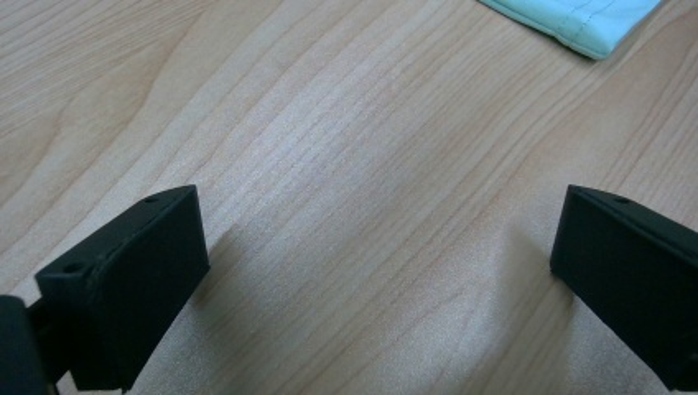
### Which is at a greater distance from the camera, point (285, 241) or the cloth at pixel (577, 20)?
The cloth at pixel (577, 20)

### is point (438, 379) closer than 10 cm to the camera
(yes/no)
Yes

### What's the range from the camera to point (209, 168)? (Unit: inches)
About 4.2 in

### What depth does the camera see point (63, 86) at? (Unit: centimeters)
About 12.0 cm

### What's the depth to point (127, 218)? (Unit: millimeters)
About 67 mm

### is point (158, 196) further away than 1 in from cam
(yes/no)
Yes

